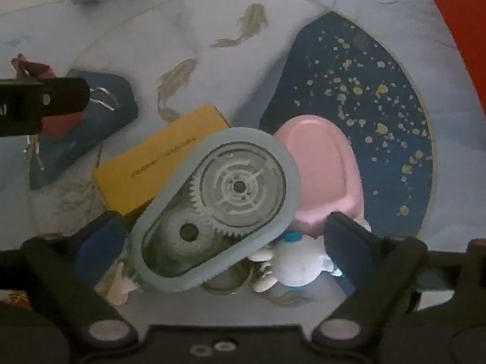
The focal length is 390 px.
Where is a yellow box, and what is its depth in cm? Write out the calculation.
Pixel: (161, 162)
Edges: (105, 202), (206, 104)
Span in pixels = sqrt((206 - 105)^2 + (202 - 104)^2) = 141 px
True span ≈ 6.7 cm
Distance from the camera = focal length * true span / span in pixels = 390 * 6.7 / 141 = 18.5 cm
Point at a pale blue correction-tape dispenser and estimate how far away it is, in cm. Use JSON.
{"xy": [219, 204], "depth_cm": 15.4}
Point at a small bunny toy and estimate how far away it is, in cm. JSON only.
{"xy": [298, 262], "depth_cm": 15.6}
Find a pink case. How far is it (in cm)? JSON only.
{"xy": [321, 173], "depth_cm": 17.4}
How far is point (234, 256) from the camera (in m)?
0.15
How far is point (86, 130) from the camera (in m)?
0.23
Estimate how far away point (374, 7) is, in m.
0.26
